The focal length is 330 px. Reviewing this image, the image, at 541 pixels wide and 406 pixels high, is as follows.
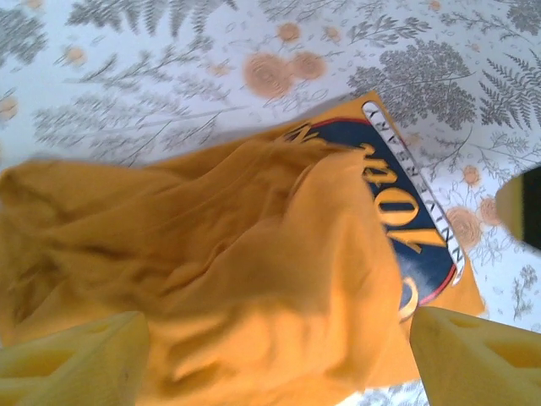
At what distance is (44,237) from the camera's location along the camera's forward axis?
0.605 feet

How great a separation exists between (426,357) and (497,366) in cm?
2.7

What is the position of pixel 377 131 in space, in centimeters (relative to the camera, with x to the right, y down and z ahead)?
(8.3, -5.7, 26.3)

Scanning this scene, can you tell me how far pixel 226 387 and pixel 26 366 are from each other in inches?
4.58

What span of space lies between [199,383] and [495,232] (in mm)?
287

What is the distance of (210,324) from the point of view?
0.160 m

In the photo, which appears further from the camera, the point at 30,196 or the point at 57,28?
the point at 57,28

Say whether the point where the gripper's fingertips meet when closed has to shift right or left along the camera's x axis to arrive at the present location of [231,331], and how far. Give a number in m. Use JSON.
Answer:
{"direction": "left", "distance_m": 0.022}

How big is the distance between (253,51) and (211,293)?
0.221 m

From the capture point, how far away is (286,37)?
306 mm

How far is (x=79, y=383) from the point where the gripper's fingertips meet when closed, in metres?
0.050

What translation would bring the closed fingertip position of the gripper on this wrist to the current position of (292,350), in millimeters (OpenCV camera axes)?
(8, 39, 71)

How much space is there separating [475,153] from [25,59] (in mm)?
396

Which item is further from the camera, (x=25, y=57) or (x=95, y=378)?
(x=25, y=57)

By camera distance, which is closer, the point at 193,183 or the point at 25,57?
the point at 193,183

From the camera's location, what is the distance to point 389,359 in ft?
0.670

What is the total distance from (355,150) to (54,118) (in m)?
0.212

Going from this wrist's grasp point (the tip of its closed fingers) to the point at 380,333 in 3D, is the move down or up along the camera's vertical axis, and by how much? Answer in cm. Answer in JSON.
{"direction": "down", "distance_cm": 3.4}

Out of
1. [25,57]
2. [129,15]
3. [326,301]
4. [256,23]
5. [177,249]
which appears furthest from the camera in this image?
[256,23]

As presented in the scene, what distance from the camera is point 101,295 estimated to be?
170 millimetres

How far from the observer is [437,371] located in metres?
0.080

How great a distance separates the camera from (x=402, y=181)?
0.245 metres

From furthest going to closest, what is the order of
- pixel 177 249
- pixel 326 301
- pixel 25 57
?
1. pixel 25 57
2. pixel 177 249
3. pixel 326 301

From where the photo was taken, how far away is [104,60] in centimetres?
25.6

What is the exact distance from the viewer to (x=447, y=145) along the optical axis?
0.317 m

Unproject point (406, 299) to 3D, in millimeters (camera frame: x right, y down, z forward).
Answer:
(92, 66, 226)

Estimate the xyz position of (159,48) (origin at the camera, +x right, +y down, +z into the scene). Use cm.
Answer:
(-9.4, -12.8, 27.1)
